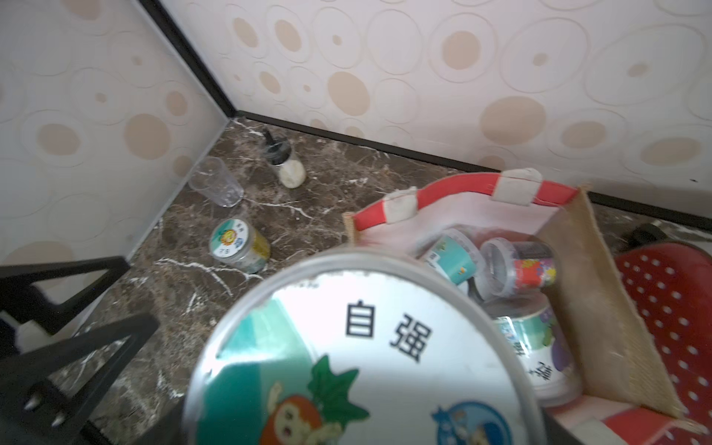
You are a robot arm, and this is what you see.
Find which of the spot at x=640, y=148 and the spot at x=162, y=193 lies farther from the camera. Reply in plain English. It would be the spot at x=162, y=193.
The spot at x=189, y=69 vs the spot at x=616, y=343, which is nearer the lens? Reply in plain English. the spot at x=616, y=343
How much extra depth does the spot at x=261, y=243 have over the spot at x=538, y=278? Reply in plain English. It's 22.0 cm farther away.
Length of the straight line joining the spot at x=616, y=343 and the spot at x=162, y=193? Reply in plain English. Around 91.4 cm.
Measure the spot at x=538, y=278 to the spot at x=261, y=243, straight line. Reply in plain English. 46.0 cm
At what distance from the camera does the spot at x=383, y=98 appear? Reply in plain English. 53.4 cm.
